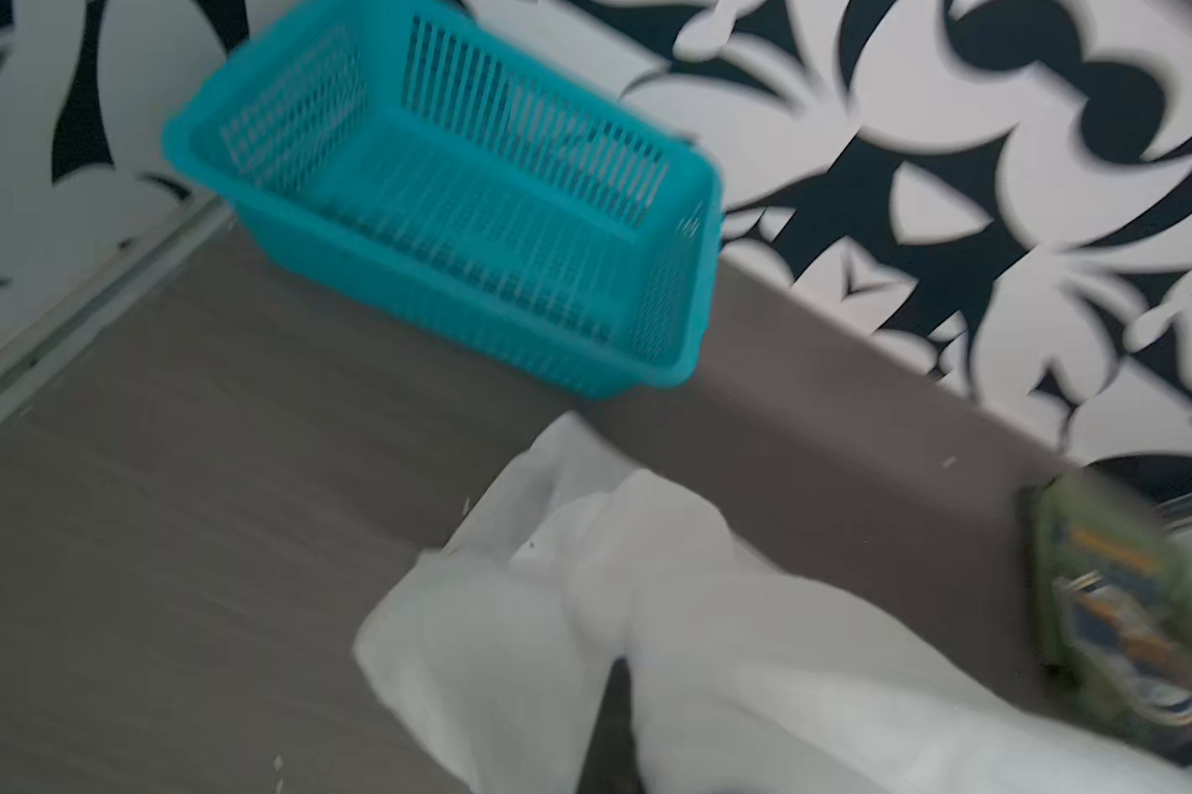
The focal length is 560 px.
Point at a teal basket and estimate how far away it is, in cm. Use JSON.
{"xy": [420, 169], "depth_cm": 53.5}
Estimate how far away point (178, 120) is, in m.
0.34
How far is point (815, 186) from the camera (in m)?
0.60
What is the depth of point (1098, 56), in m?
0.46
